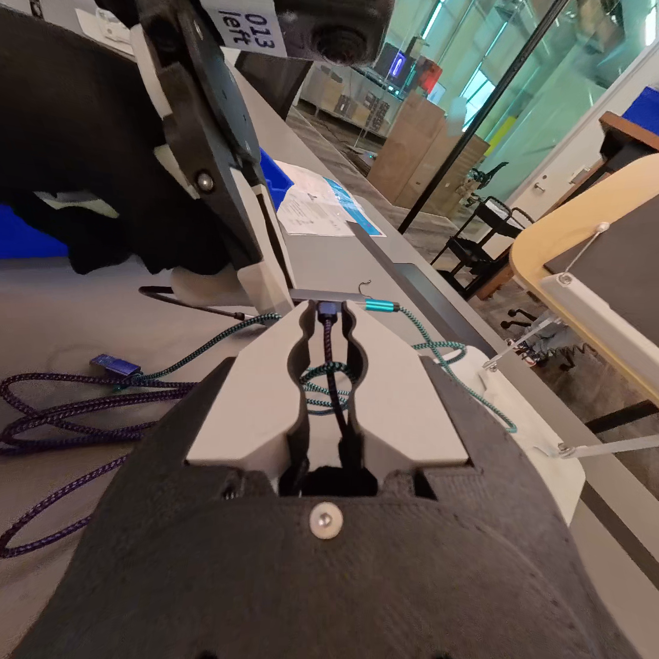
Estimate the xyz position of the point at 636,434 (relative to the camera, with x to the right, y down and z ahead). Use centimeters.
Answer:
(247.7, 84.7, 223.3)

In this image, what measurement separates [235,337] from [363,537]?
0.252 meters

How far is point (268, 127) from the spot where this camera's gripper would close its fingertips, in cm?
91.0

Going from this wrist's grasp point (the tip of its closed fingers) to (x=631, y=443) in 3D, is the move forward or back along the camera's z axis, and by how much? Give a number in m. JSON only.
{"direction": "forward", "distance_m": 0.141}

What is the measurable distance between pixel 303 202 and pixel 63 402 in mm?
497

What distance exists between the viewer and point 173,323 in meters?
0.255

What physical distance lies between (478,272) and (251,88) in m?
1.696

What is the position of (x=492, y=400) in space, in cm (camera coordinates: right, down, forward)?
(22.7, 9.9, 38.6)

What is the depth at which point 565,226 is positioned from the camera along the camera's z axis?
0.315 meters

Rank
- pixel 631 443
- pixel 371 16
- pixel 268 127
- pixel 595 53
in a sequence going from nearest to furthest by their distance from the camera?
pixel 371 16, pixel 631 443, pixel 268 127, pixel 595 53

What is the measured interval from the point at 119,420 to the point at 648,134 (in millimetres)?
1754

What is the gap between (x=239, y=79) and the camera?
3.431ft

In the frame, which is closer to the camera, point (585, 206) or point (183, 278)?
point (183, 278)

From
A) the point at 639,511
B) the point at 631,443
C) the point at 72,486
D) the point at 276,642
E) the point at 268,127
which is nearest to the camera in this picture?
the point at 276,642

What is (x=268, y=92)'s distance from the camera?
1.246m

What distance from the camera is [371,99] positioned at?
4.792 metres

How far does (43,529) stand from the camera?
0.476 ft

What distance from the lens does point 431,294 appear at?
0.548m

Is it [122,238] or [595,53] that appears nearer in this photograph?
[122,238]

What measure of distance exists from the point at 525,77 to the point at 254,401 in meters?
6.199

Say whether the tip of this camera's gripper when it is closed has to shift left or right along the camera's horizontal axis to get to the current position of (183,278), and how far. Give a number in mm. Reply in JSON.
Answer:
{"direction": "left", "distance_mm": 77}

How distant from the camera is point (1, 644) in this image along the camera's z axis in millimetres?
120

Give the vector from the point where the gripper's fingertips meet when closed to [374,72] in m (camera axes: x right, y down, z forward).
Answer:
(0.720, -4.114, 4.297)

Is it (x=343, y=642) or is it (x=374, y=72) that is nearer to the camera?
(x=343, y=642)

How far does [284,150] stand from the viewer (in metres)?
0.746

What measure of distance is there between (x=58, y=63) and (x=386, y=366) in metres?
0.155

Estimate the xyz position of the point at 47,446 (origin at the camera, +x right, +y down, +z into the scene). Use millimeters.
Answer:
(-165, 69, 162)
